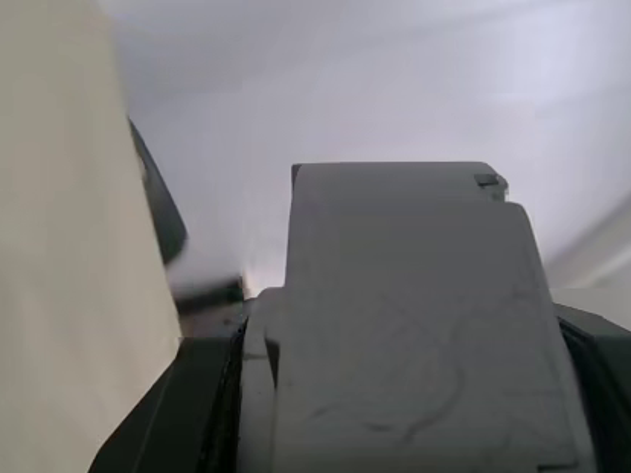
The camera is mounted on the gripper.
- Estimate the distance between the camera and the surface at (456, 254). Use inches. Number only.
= 3.2
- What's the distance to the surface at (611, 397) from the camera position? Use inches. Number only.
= 2.6
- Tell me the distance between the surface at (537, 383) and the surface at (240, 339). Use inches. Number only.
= 1.5
